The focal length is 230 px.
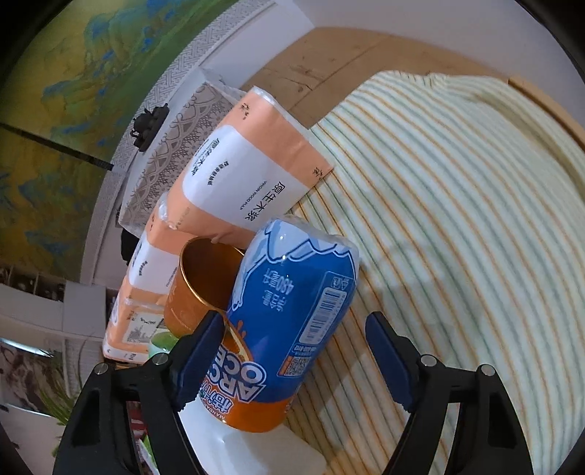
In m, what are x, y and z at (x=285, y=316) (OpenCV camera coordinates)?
(-0.003, 0.028, 0.098)

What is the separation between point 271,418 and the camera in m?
0.107

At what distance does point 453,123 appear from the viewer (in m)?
0.115

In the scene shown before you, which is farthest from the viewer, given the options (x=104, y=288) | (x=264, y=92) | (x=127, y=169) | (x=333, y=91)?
(x=104, y=288)

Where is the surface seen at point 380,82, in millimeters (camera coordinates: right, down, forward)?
(84, -164, 158)

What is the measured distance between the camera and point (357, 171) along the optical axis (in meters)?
0.158

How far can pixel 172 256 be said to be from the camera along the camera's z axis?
0.175 metres

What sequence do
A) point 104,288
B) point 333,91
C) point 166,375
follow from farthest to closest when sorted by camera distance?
1. point 104,288
2. point 333,91
3. point 166,375

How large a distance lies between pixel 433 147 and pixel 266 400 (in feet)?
0.633

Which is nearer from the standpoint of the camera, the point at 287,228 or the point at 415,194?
the point at 287,228

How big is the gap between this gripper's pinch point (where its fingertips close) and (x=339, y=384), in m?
0.059

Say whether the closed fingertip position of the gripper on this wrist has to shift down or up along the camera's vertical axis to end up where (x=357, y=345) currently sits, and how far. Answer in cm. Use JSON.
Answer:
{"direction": "down", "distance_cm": 2.3}

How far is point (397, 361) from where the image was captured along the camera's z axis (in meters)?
0.069

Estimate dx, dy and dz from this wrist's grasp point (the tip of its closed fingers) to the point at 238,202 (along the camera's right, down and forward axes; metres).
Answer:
(-0.039, -0.071, 0.021)

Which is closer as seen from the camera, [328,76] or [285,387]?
[285,387]

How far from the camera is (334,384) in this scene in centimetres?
13.2

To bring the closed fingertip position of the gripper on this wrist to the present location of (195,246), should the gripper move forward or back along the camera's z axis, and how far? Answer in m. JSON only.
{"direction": "forward", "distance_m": 0.034}

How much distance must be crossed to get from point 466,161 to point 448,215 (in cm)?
4.4

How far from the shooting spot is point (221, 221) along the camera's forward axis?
157 millimetres

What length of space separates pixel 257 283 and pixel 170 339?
13.4 cm

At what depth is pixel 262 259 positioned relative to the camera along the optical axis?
4.07 inches

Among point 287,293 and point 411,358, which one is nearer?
point 411,358

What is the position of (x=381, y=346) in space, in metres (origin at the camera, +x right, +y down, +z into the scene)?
(0.037, 0.040, 0.084)

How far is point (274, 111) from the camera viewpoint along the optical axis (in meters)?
0.113

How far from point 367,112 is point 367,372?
0.201 meters

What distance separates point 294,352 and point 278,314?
2.2 centimetres

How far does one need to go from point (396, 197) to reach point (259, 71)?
147.3cm
